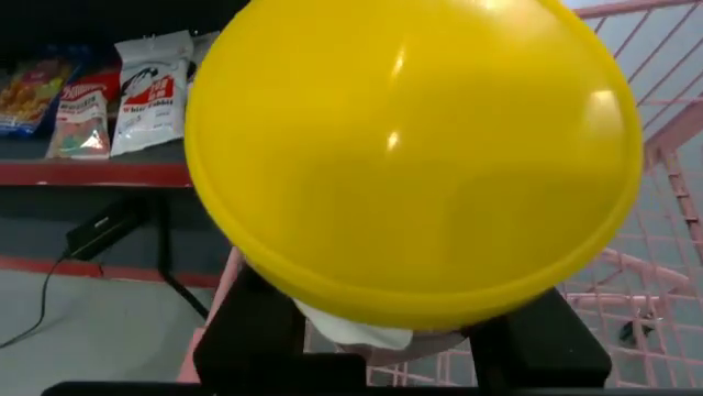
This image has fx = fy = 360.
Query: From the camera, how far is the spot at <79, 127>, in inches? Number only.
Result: 23.6
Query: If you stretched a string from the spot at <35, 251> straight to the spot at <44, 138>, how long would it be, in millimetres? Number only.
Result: 603
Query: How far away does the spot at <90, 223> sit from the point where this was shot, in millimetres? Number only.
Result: 982
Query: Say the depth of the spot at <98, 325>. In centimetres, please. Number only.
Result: 99.8
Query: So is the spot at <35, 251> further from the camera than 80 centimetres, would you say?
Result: Yes
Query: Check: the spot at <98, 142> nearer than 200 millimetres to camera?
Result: No
